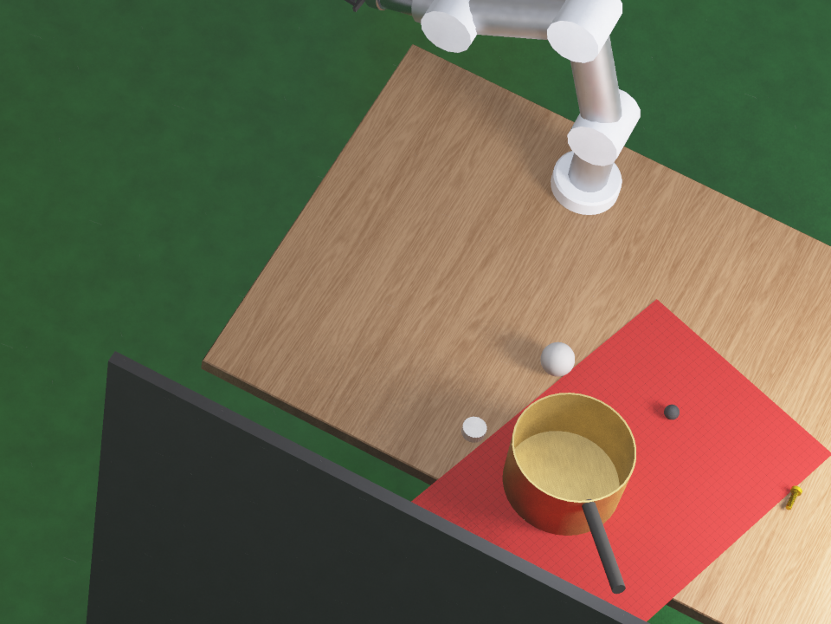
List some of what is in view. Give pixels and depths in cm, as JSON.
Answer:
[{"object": "pot", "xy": [570, 469], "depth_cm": 466.2}]

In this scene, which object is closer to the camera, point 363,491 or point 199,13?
point 363,491

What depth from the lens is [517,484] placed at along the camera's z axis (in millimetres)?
4557

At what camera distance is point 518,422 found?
14.981ft

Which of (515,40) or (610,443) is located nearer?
(610,443)

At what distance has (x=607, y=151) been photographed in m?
4.793

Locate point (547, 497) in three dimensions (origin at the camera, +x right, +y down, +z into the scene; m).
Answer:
(0.207, 0.289, 4.509)

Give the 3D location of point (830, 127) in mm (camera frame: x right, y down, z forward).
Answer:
(870, -385, 6032)

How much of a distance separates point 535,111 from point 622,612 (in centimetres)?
127.9

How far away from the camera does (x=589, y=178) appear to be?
4897mm

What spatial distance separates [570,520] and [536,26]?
79.7 centimetres

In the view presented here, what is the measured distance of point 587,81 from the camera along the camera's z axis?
470.5 centimetres

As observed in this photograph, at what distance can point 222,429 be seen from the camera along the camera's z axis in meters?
4.142

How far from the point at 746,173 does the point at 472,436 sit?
149.1cm

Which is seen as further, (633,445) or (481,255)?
(481,255)

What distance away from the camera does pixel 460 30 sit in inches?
184.53

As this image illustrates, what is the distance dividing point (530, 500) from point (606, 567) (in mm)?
192

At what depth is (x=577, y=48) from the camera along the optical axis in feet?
15.192
